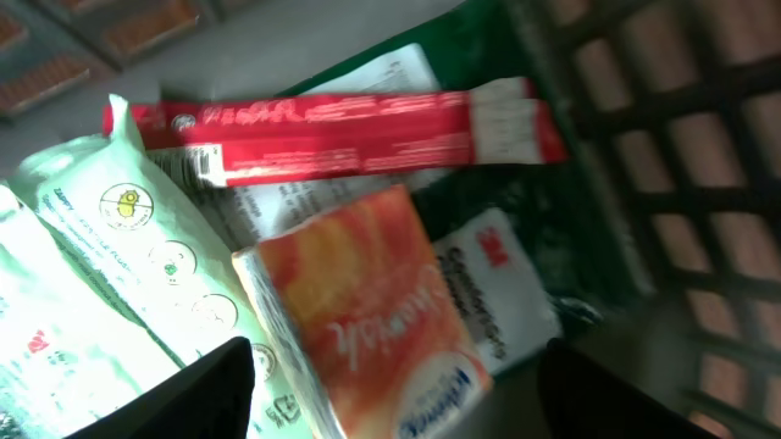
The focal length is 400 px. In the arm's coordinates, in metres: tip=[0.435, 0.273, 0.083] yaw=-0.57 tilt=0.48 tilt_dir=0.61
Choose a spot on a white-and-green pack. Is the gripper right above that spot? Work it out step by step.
White-and-green pack: at (110, 268)
Where the gripper would land: (383, 347)
Offset right in the image ≈ -0.073 m
Offset up in the image ≈ 0.018 m
Image right, in the arm's axes = (cos(yaw), sin(yaw)) = (cos(-0.57), sin(-0.57)) = (0.842, -0.540)
Image up, in the arm's axes = (-sin(yaw), cos(yaw)) = (0.540, 0.842)
Move = offset right × image right + offset up × image up = -0.073 × (0.842, -0.540) + 0.018 × (0.540, 0.842) = (-0.052, 0.055) m
New position = tip + move = (0.435, 0.273) + (-0.052, 0.055) = (0.383, 0.328) m
Length of the move = √((-0.052)² + 0.055²) = 0.076 m
Lined up (within 0.02 m)? 0.076 ≥ 0.02, so no
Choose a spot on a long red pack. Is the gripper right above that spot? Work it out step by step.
Long red pack: at (342, 128)
Where the gripper would land: (383, 347)
Offset right in the image ≈ -0.009 m
Offset up in the image ≈ 0.062 m
Image right, in the arm's axes = (cos(yaw), sin(yaw)) = (cos(-0.57), sin(-0.57)) = (0.842, -0.540)
Image up, in the arm's axes = (-sin(yaw), cos(yaw)) = (0.540, 0.842)
Move = offset right × image right + offset up × image up = -0.009 × (0.842, -0.540) + 0.062 × (0.540, 0.842) = (0.026, 0.057) m
New position = tip + move = (0.435, 0.273) + (0.026, 0.057) = (0.461, 0.330) m
Length of the move = √(0.026² + 0.057²) = 0.063 m
Lined up (within 0.02 m)? 0.063 ≥ 0.02, so no
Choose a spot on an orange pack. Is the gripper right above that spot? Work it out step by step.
Orange pack: at (365, 304)
Where the gripper would land: (383, 347)
Offset right in the image ≈ -0.005 m
Offset up in the image ≈ 0.011 m
Image right, in the arm's axes = (cos(yaw), sin(yaw)) = (cos(-0.57), sin(-0.57)) = (0.842, -0.540)
Image up, in the arm's axes = (-sin(yaw), cos(yaw)) = (0.540, 0.842)
Move = offset right × image right + offset up × image up = -0.005 × (0.842, -0.540) + 0.011 × (0.540, 0.842) = (0.002, 0.012) m
New position = tip + move = (0.435, 0.273) + (0.002, 0.012) = (0.437, 0.285) m
Length of the move = √(0.002² + 0.012²) = 0.012 m
Lined up (within 0.02 m)? 0.012 < 0.02, so yes
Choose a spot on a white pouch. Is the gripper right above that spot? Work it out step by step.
White pouch: at (183, 262)
Where the gripper would land: (383, 347)
Offset right in the image ≈ -0.054 m
Offset up in the image ≈ 0.020 m
Image right, in the arm's axes = (cos(yaw), sin(yaw)) = (cos(-0.57), sin(-0.57)) = (0.842, -0.540)
Image up, in the arm's axes = (-sin(yaw), cos(yaw)) = (0.540, 0.842)
Move = offset right × image right + offset up × image up = -0.054 × (0.842, -0.540) + 0.020 × (0.540, 0.842) = (-0.035, 0.046) m
New position = tip + move = (0.435, 0.273) + (-0.035, 0.046) = (0.400, 0.319) m
Length of the move = √((-0.035)² + 0.046²) = 0.058 m
Lined up (within 0.02 m)? 0.058 ≥ 0.02, so no
